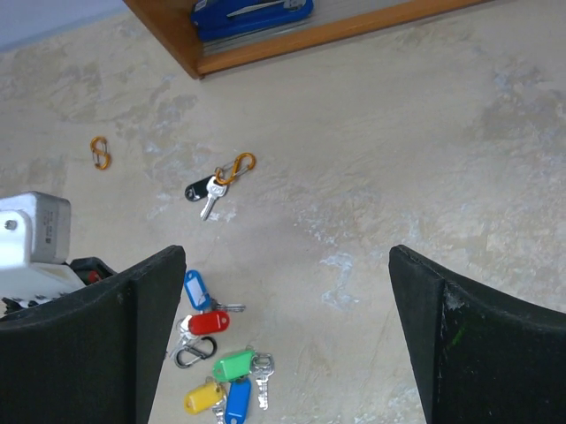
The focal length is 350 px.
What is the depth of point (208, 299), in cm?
38.3
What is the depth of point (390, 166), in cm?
36.7
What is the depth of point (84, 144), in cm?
48.5
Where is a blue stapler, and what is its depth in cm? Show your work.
Pixel: (217, 18)
Edge pixels: (191, 20), (296, 20)
Apparent size = 296 − 191 = 105 px
Real size ≈ 13.1 cm
Depth = focal length × real size / apparent size = 350 × 13.1 / 105 = 43.7 cm
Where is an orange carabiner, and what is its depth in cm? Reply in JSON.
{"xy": [97, 152], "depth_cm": 47.3}
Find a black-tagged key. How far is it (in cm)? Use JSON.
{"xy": [195, 192], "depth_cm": 41.9}
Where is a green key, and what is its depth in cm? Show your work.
Pixel: (233, 367)
Edge pixels: (213, 375), (251, 359)
Apparent size = √((251 − 213)² + (375 − 359)²) = 41 px
Real size ≈ 4.4 cm
Depth = focal length × real size / apparent size = 350 × 4.4 / 41 = 37.6 cm
